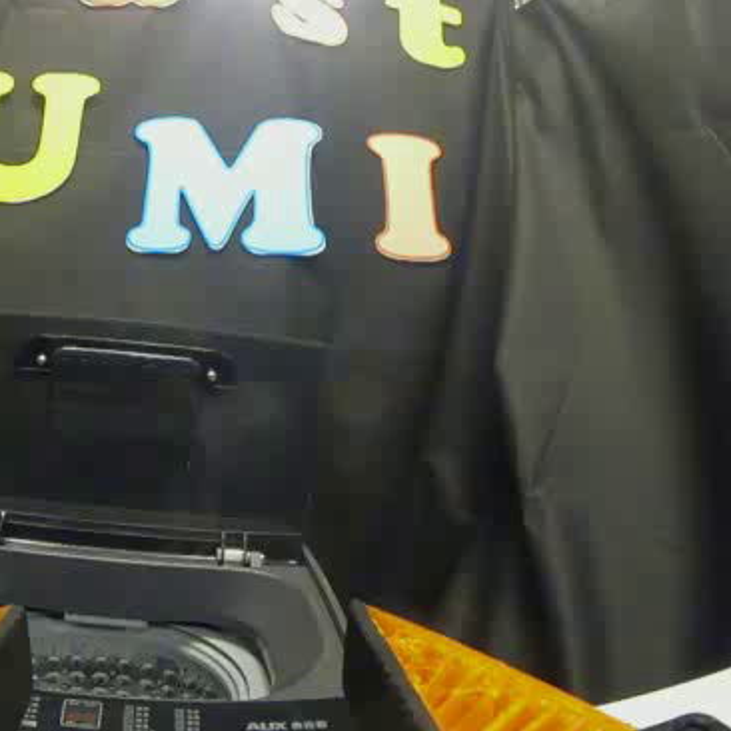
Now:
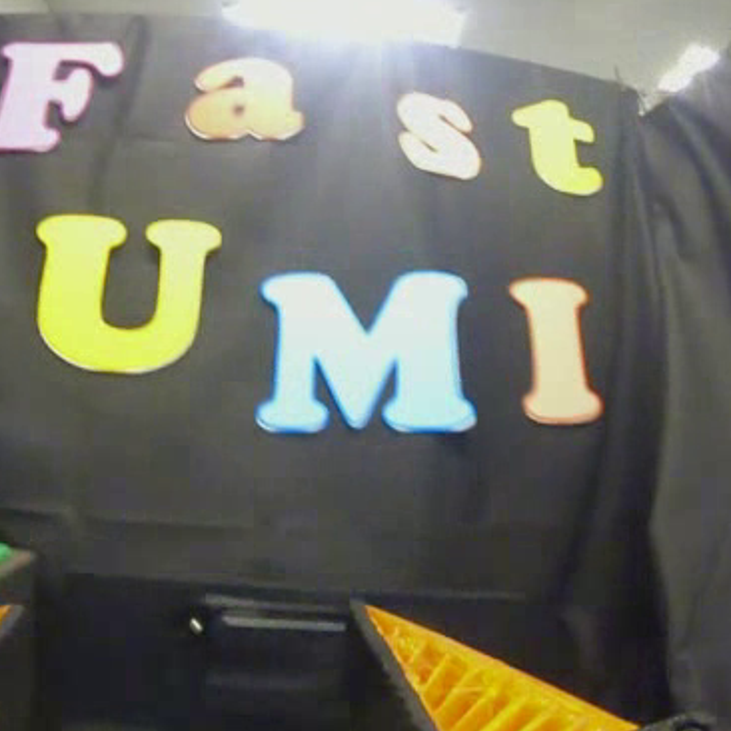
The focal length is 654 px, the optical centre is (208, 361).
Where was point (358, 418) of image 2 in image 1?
[217, 241]
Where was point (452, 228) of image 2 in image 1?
[316, 87]
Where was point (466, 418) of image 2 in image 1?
[317, 244]
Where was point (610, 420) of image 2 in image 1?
[461, 263]
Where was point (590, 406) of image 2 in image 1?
[439, 247]
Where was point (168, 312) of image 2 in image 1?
[49, 150]
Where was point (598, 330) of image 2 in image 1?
[450, 182]
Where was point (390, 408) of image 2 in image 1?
[247, 233]
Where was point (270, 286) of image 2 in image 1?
[143, 128]
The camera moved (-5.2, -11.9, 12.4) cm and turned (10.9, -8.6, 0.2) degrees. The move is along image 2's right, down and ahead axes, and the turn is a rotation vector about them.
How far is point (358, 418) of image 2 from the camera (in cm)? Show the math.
Same point in image 1: (217, 241)
Lens distortion: too large to triangulate
Estimated depth ~ 102.5 cm
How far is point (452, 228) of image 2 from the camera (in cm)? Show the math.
Same point in image 1: (316, 87)
Lens distortion: too large to triangulate
Estimated depth ~ 110.0 cm
